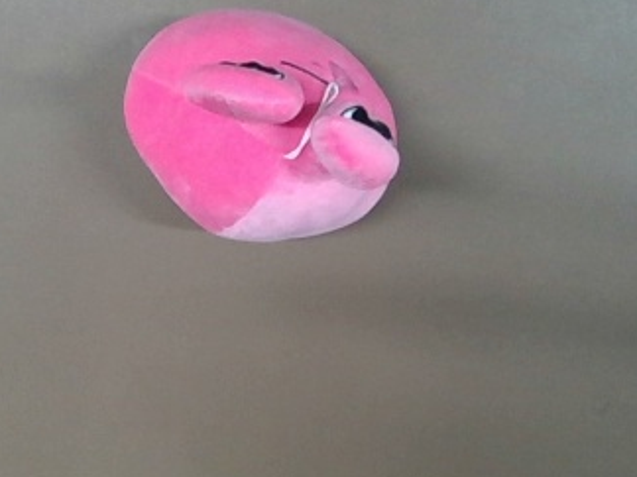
farther target (the point at x=506, y=403, the point at x=301, y=134) = The point at x=506, y=403
depth of the point at x=288, y=368 = 62.1 cm
estimated depth of the point at x=461, y=252 = 61.0 cm
the point at x=476, y=18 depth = 56.9 cm
range to the point at x=146, y=140 = 48.5 cm
estimated depth of the point at x=195, y=476 = 63.7 cm
range the point at x=195, y=476 to the point at x=146, y=140 = 30.7 cm
estimated 3D distance, the point at x=288, y=368 to the point at x=461, y=252 = 16.4 cm
